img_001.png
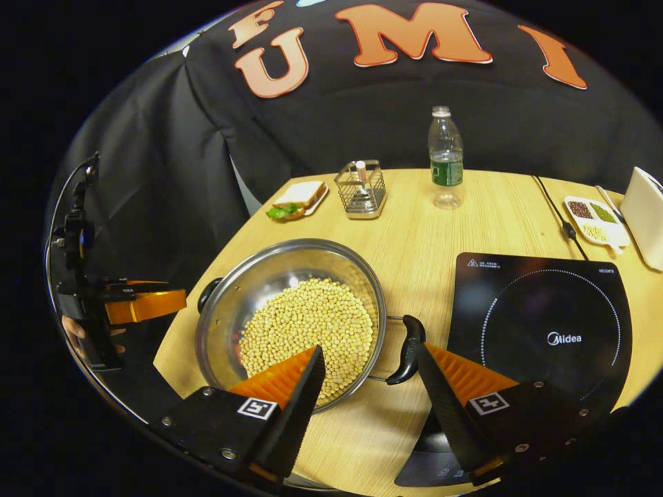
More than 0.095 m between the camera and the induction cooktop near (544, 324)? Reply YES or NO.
YES
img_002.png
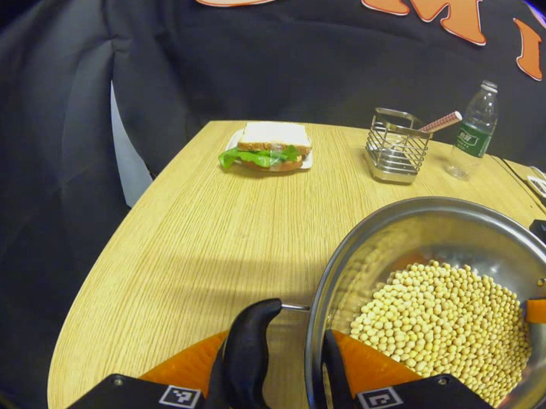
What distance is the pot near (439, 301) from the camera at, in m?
0.161 m
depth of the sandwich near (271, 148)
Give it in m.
0.324 m
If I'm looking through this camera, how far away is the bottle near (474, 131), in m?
0.296 m
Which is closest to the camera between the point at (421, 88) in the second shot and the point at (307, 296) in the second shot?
The point at (307, 296) in the second shot
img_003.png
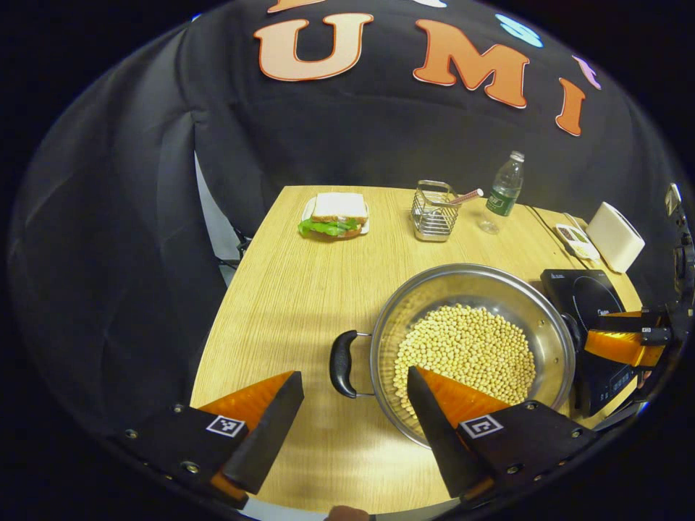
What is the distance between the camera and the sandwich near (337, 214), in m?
0.414 m
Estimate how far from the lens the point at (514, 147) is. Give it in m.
0.464 m
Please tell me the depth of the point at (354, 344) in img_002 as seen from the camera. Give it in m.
0.099 m
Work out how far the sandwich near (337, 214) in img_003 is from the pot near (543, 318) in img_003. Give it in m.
0.398 m
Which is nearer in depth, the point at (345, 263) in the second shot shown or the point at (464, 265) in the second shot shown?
The point at (345, 263) in the second shot shown
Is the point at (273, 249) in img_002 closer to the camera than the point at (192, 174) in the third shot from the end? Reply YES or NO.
YES
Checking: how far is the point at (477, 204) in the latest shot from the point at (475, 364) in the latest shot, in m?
0.503 m
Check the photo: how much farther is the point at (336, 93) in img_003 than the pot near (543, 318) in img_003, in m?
0.192 m
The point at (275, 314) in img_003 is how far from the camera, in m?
0.305 m
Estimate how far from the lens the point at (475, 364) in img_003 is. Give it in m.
0.232 m
